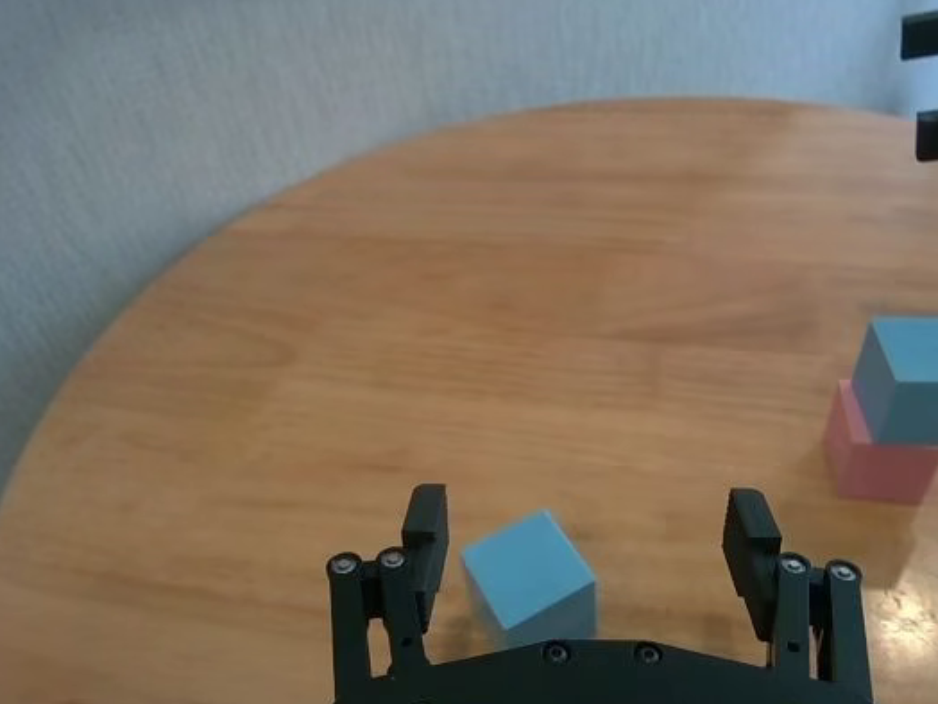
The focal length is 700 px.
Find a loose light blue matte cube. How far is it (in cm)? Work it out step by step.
Position in the image: (528, 574)
Opposite edges: (475, 600), (589, 567)
Span in pixels = sqrt((589 - 475)^2 + (600 - 567)^2) = 119 px
Real span ≈ 3.4 cm
Distance from the camera = focal length * real span / span in pixels = 700 * 3.4 / 119 = 20.0 cm
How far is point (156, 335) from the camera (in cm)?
35.2
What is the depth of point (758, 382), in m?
0.300
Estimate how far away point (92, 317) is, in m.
0.403
